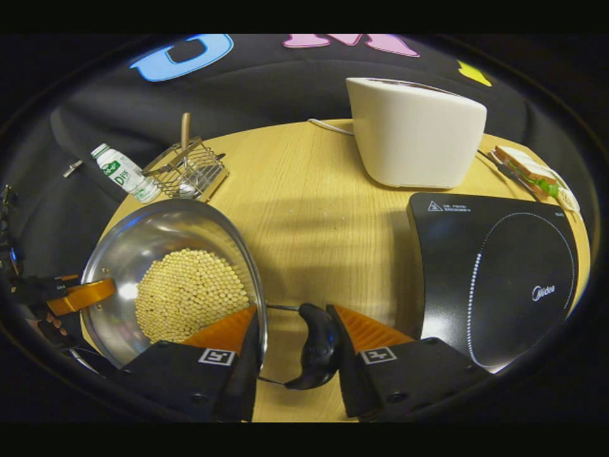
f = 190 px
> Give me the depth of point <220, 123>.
52 cm
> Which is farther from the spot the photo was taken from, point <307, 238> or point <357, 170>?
point <357, 170>
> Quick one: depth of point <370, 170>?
23 cm
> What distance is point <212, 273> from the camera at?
18 cm
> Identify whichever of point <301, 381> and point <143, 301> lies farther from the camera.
point <143, 301>
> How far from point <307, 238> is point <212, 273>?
11 cm
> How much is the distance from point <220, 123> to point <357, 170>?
57 cm
